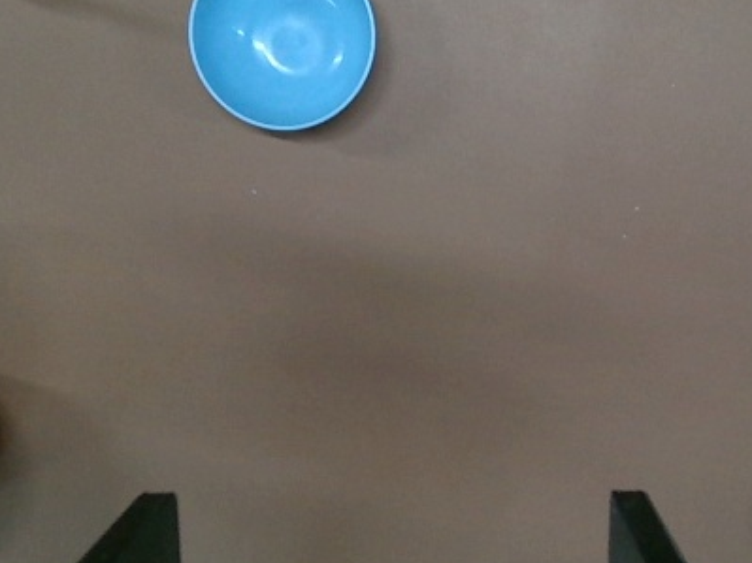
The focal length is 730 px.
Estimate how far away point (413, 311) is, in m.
0.602
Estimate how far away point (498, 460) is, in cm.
62.2
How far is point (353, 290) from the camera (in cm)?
59.9
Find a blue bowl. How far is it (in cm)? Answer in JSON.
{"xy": [279, 14], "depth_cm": 55.0}
